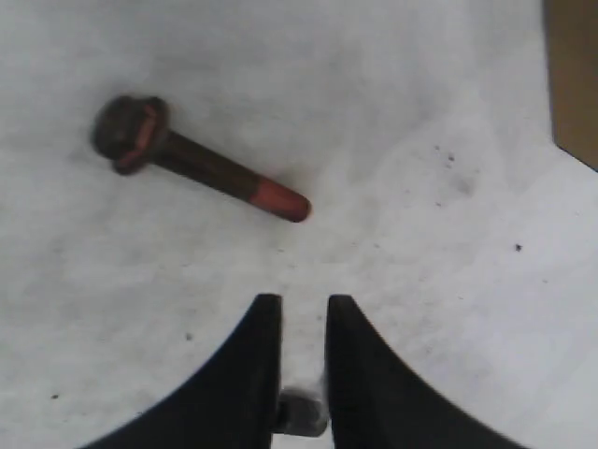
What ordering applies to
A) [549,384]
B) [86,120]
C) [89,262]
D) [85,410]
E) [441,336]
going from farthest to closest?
[549,384]
[441,336]
[85,410]
[89,262]
[86,120]

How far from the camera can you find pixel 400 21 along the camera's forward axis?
0.451 ft

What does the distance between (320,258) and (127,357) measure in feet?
0.258

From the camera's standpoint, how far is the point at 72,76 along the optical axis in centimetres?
10.6

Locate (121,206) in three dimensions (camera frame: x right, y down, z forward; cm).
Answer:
(-5.0, 0.0, 13.0)

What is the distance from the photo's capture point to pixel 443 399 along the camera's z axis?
7.3cm

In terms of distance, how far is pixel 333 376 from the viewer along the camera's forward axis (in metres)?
0.102

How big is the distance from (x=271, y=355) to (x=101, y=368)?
10.1cm

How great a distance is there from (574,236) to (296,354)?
184 millimetres

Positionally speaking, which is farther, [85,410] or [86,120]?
[85,410]

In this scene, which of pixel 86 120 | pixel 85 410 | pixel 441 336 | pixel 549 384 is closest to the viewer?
pixel 86 120

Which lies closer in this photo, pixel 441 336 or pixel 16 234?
pixel 16 234

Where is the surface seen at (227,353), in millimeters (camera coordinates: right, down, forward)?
(-13, 27, 86)

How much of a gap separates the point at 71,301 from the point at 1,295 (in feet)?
0.061

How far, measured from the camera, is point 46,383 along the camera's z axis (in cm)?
15.4

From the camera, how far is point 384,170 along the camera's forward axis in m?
0.171

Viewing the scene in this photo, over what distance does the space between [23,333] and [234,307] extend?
6.8 cm

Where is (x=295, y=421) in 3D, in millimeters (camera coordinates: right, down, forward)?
(-2, 103, 221)

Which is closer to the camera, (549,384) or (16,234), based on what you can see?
(16,234)

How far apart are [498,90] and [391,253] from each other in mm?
78

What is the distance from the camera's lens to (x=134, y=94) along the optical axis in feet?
0.376

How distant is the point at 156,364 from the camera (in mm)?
174

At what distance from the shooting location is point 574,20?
0.145 m
